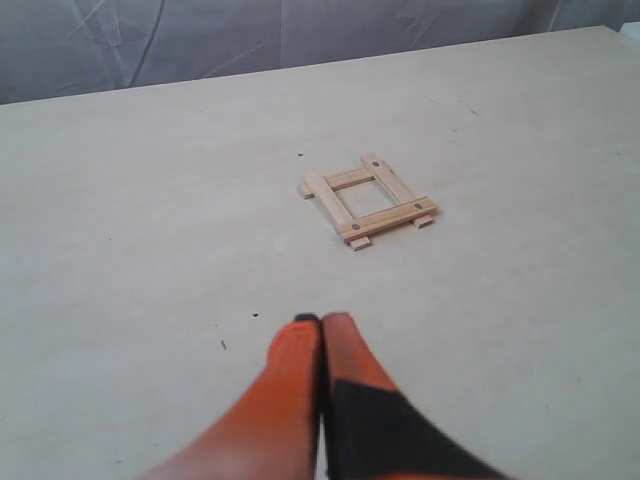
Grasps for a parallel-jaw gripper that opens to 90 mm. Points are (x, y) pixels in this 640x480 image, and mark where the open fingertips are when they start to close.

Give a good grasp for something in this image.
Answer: [[363, 210], [399, 242]]

